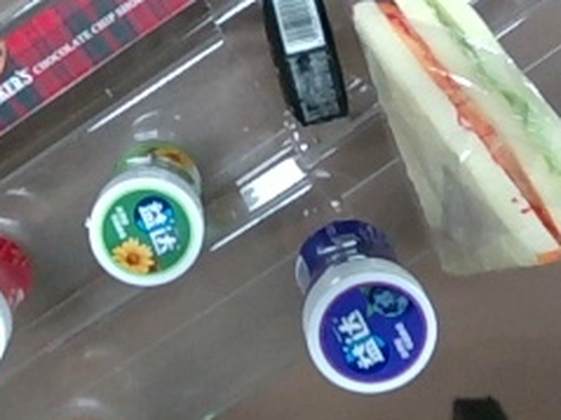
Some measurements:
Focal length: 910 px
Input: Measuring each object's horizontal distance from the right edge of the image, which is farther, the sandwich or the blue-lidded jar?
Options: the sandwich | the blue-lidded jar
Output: the blue-lidded jar
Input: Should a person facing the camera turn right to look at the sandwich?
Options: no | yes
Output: no
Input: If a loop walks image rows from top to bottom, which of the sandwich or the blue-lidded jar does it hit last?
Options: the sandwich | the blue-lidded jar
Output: the blue-lidded jar
